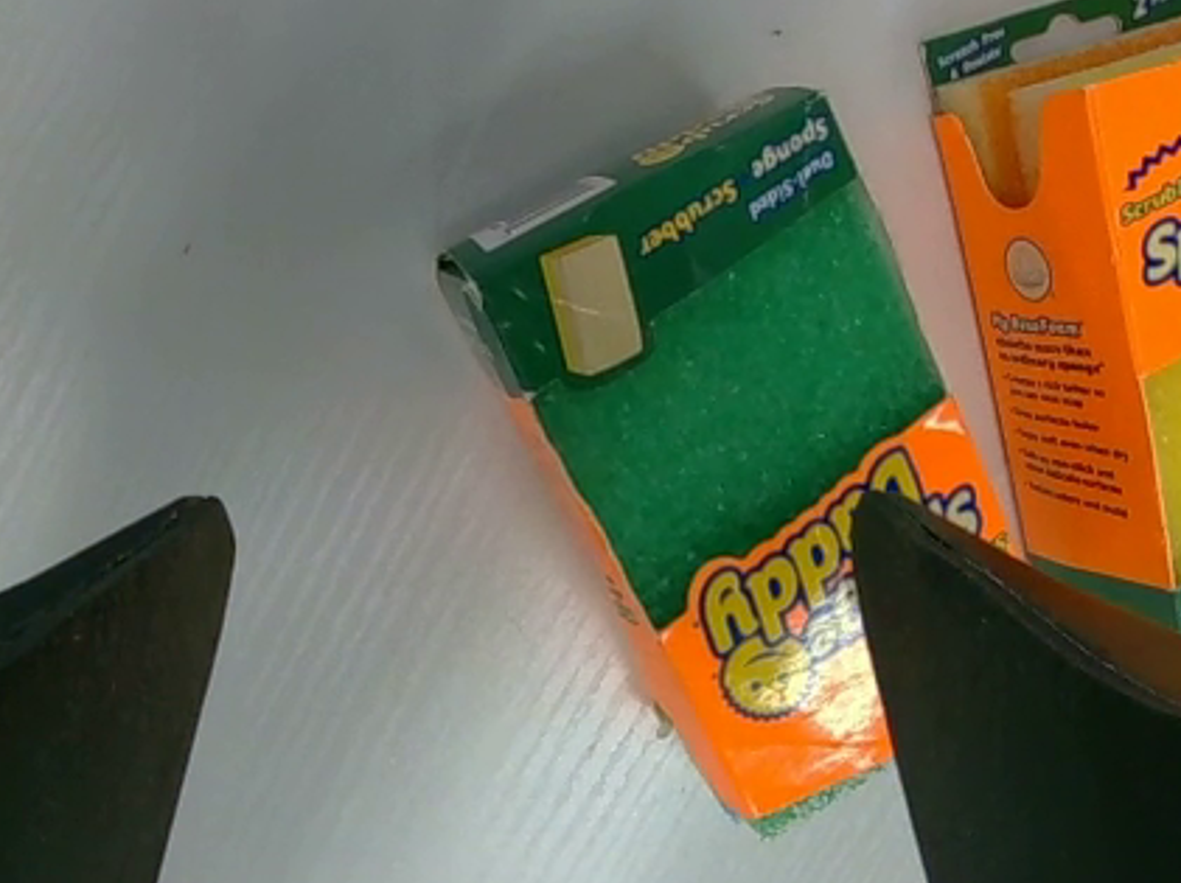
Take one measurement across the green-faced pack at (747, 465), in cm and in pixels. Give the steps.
Physical span ≈ 7.1 cm
Edges: (591, 546), (938, 367)
Span in the image = √((938 − 591)² + (546 − 367)²) = 390 px
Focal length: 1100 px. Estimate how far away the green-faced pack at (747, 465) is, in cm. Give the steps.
Depth = focal length × physical span / span in the image = 1100 × 7.1 / 390 = 20.0 cm
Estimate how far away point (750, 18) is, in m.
0.229
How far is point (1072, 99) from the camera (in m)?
0.199
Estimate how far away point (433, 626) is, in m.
0.236
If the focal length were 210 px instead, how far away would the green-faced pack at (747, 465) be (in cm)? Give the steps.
Depth = focal length × physical span / span in the image = 210 × 7.1 / 390 = 3.8 cm
